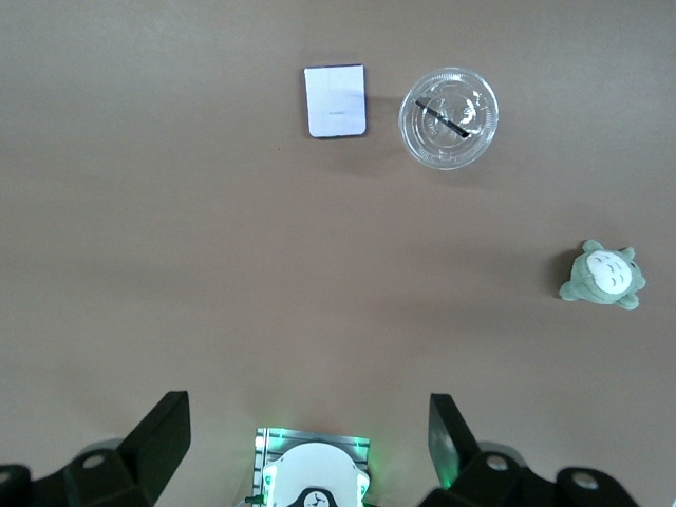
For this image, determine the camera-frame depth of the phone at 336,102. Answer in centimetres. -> 52.6 centimetres.
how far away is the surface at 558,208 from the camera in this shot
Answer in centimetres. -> 58.0 centimetres.
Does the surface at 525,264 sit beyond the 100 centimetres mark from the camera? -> No.
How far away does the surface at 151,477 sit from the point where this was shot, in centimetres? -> 12.0 centimetres.
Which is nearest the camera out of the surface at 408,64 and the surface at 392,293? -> The surface at 408,64.
